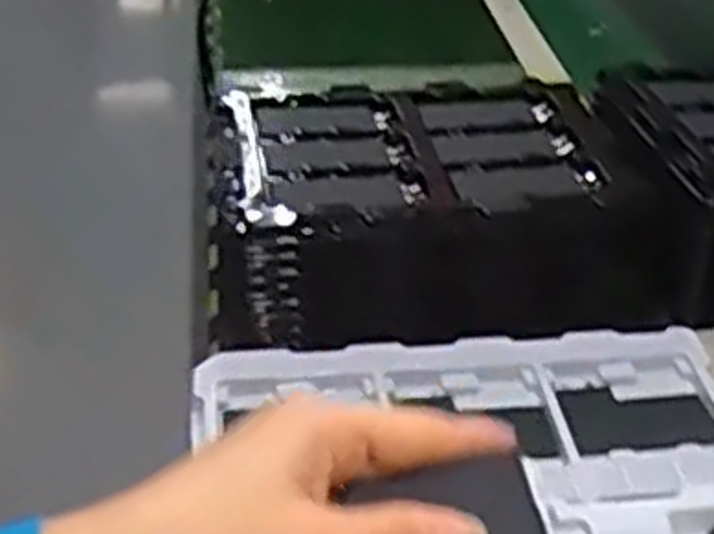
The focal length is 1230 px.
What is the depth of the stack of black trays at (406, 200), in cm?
86.2
